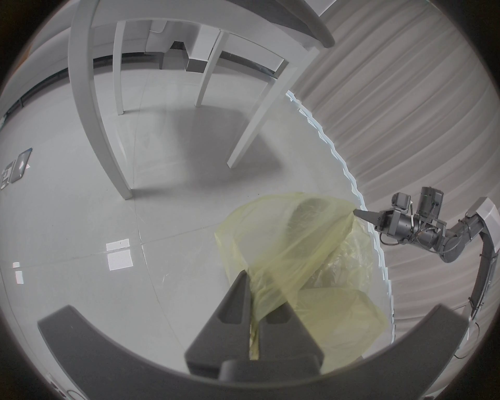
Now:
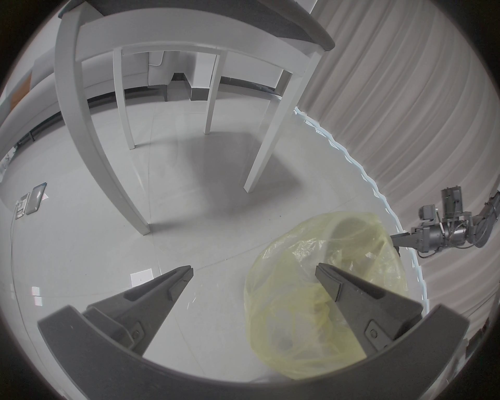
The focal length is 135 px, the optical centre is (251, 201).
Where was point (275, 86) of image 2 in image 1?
[275, 69]
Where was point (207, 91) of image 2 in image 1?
[205, 63]
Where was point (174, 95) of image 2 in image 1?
[169, 63]
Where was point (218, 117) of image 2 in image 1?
[212, 91]
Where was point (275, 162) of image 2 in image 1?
[260, 143]
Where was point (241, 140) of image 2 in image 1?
[231, 117]
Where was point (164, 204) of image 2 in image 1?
[148, 171]
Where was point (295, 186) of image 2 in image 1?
[276, 168]
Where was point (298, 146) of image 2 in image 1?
[286, 132]
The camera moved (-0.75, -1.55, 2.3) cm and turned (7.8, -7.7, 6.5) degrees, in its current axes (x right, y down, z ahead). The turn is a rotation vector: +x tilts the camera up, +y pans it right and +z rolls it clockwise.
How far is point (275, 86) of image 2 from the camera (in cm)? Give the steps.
Match in image 1: (275, 69)
Lens distortion: too large to triangulate
Estimated depth ≈ 155.4 cm
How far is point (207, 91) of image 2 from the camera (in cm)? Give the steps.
Match in image 1: (205, 63)
Lens distortion: too large to triangulate
Estimated depth ≈ 76.3 cm
